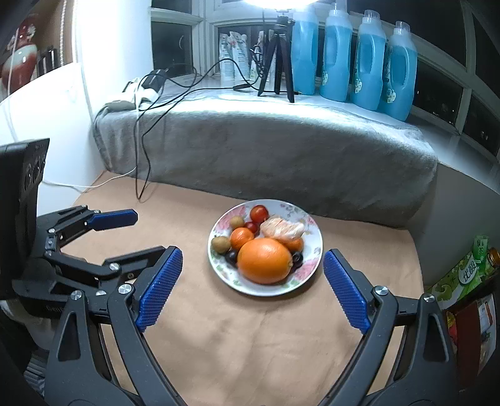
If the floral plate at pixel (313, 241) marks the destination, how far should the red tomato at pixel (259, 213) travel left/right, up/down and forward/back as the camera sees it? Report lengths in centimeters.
right by 8.3 centimeters; down by 4.3 centimeters; back by 3.7 centimeters
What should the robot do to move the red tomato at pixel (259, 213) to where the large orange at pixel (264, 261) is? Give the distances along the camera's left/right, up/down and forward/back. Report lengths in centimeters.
right by 0.3 centimeters; down by 5.3 centimeters; back by 9.1 centimeters
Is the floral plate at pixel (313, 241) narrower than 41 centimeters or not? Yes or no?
yes
